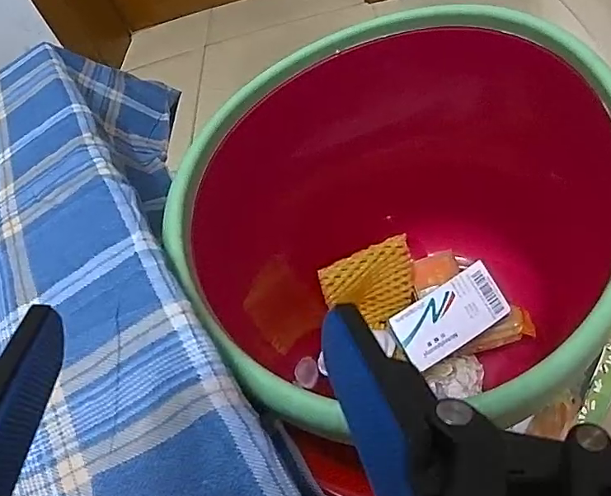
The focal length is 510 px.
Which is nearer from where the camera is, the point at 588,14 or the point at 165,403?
the point at 165,403

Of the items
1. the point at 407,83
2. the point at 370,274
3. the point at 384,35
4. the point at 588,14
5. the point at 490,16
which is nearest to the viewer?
the point at 490,16

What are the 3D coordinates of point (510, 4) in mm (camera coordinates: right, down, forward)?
(551, -579, 1101)

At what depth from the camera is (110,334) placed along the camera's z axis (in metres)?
0.191

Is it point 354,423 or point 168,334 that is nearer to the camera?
point 354,423

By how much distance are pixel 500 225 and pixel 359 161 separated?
13.4cm

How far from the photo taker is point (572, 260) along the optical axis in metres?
0.305

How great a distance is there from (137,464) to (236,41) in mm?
1331

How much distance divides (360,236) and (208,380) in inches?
10.24

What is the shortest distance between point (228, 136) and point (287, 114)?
0.047 m

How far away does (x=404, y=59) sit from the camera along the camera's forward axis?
303 mm

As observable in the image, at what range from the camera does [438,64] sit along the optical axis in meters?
0.299

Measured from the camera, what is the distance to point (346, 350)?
0.353 feet

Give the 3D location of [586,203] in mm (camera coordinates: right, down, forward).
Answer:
(164, -20, 259)

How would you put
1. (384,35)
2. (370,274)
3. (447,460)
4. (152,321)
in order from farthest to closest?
(370,274)
(384,35)
(152,321)
(447,460)

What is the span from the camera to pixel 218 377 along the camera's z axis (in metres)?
0.172

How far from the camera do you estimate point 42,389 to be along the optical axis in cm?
9.5

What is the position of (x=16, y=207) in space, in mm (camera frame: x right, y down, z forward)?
(-164, -21, 256)

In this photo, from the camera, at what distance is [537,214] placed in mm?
346

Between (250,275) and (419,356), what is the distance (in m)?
0.143

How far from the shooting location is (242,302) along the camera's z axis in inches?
12.10

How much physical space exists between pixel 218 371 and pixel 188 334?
19mm

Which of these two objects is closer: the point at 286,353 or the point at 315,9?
the point at 286,353
